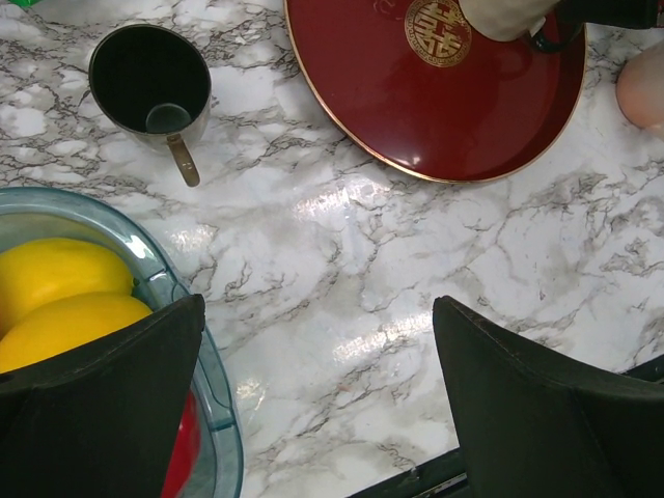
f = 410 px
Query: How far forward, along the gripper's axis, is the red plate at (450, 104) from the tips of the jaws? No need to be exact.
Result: Around 27 cm.
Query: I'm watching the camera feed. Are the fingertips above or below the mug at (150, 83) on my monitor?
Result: Below.
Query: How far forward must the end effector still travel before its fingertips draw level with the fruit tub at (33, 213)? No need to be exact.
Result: Around 8 cm.
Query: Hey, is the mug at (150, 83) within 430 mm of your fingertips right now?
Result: Yep.
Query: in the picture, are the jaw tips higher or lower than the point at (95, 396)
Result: Higher.
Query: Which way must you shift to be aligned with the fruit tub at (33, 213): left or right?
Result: Left.
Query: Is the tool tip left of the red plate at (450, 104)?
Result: Yep.
